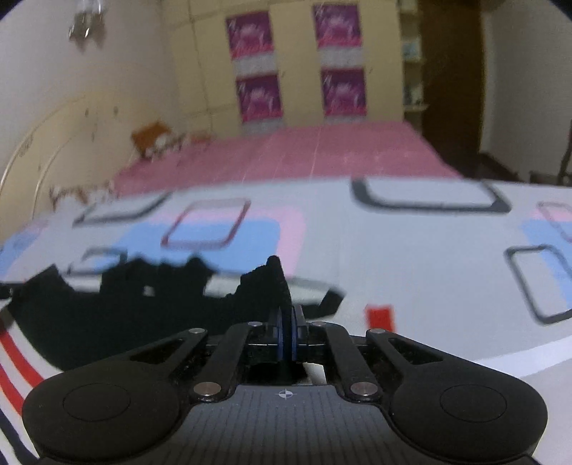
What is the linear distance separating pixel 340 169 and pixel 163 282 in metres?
0.936

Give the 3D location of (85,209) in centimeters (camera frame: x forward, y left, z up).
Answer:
(49.3, 47.5, 9.0)

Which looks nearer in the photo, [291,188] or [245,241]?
[245,241]

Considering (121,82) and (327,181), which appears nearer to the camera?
(327,181)

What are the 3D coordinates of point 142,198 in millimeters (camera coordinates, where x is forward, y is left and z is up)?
(469, 287, 98)

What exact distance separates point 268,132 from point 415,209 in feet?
7.166

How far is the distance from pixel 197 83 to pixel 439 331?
2.558 meters

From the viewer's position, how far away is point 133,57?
1.360 metres

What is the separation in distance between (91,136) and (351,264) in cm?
163.1

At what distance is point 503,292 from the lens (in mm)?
195

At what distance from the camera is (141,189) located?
1.229 m

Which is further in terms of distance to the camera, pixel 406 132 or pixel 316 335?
pixel 406 132

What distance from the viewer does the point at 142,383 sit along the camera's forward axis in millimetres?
53

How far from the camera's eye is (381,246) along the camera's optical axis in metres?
0.276

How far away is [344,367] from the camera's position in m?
0.067

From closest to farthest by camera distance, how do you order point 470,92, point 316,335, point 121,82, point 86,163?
1. point 316,335
2. point 86,163
3. point 121,82
4. point 470,92

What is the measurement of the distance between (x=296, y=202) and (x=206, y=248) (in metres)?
0.141

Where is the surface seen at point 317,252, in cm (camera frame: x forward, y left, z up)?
(28.1, -3.1, -0.4)

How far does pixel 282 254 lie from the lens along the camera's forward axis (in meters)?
0.286

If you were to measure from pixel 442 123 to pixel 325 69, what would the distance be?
4.593 ft

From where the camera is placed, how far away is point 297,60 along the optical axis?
5.985 ft

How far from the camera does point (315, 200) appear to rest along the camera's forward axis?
0.371 metres

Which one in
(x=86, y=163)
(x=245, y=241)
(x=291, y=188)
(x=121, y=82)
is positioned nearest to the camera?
(x=245, y=241)
